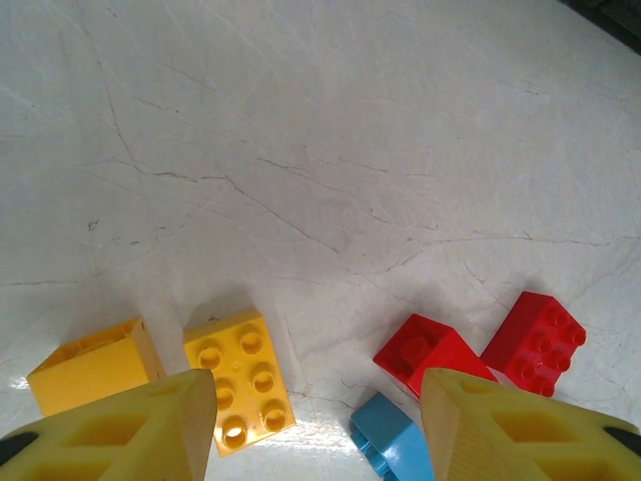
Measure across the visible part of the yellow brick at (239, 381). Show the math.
Physical size ≈ 4.9 cm
Opposite edges: (219, 319), (259, 439)
Size in pixels = √((259 − 219)² + (439 − 319)²) = 126 px
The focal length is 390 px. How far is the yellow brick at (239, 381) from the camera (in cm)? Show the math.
Distance = focal length × physical size / size in pixels = 390 × 4.9 / 126 = 15.2 cm
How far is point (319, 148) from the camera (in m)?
0.179
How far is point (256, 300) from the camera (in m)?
0.172
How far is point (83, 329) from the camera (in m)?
0.152
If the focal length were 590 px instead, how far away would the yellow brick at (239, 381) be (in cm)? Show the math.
Distance = focal length × physical size / size in pixels = 590 × 4.9 / 126 = 22.9 cm
